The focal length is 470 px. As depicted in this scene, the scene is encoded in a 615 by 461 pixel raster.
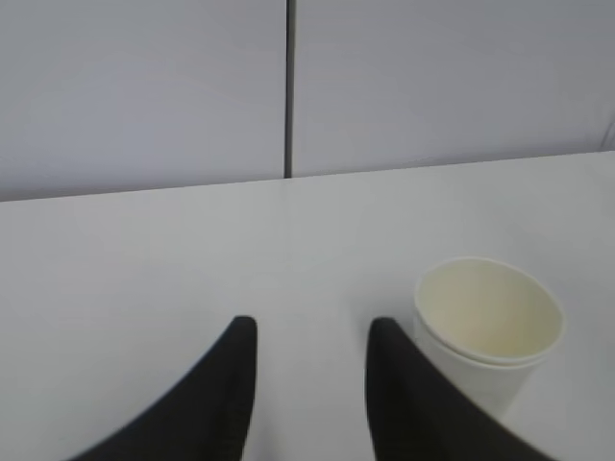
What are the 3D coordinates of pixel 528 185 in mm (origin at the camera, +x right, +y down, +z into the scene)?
(237, -31, 511)

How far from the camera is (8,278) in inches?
14.60

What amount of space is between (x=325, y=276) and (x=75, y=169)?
0.878ft

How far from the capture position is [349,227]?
442 mm

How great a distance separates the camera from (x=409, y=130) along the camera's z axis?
1.705 feet

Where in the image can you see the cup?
(488, 322)

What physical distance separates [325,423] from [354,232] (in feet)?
0.623

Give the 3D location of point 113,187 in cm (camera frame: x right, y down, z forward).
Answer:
(-19.7, -2.7, 48.3)

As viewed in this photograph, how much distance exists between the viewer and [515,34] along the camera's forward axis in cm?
48.0

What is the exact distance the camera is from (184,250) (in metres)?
0.405

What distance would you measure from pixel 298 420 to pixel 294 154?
0.953 ft

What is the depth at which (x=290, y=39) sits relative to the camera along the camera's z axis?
1.419 feet

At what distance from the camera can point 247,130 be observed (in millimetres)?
475

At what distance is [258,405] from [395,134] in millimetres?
332

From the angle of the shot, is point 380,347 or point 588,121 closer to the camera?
point 380,347

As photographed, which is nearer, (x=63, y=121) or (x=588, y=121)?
(x=63, y=121)

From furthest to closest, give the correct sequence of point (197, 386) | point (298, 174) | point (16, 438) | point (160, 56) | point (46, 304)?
point (298, 174)
point (160, 56)
point (46, 304)
point (16, 438)
point (197, 386)

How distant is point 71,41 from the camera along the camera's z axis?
0.394m
